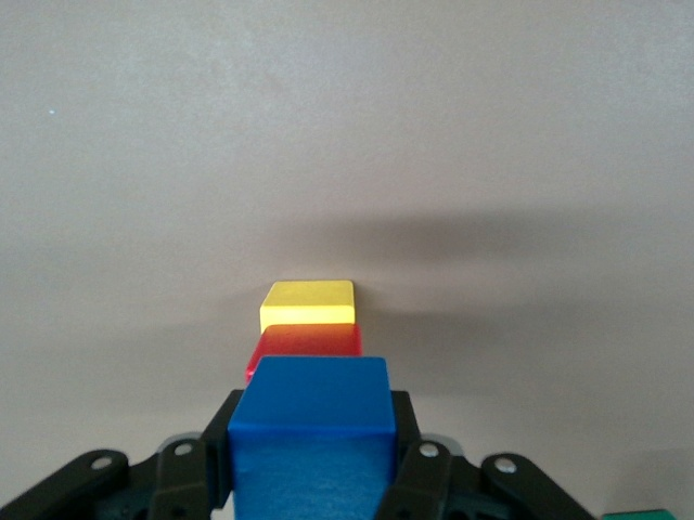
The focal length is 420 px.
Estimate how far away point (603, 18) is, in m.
0.23
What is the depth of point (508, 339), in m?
0.28
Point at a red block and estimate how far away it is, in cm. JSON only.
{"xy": [309, 340], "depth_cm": 20.2}
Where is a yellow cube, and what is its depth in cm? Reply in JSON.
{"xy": [309, 300], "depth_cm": 22.8}
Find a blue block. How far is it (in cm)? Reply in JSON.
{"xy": [310, 444], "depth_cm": 12.3}
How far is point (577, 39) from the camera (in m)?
0.23
